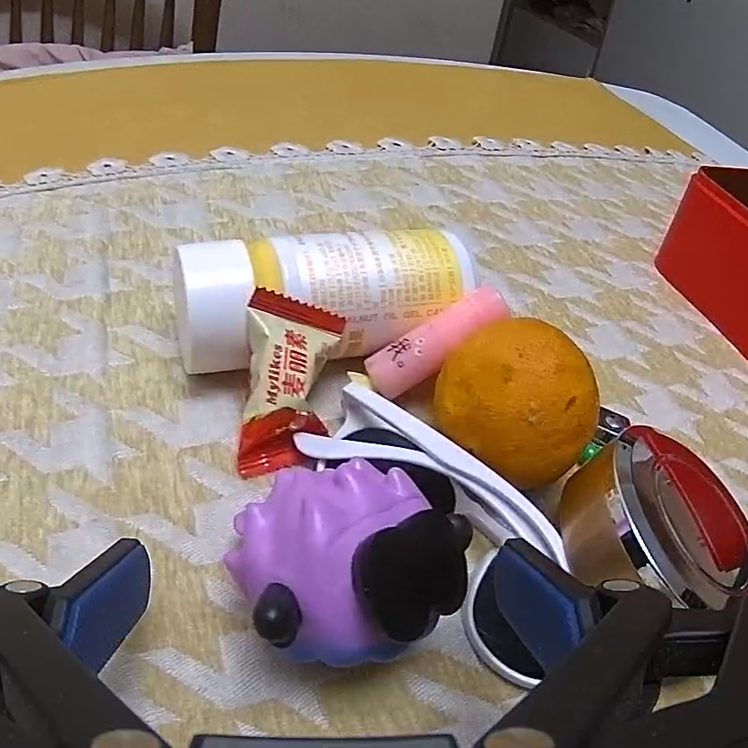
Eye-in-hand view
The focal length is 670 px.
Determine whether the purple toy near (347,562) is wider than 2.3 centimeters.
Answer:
Yep.
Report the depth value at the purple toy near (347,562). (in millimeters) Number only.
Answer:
136
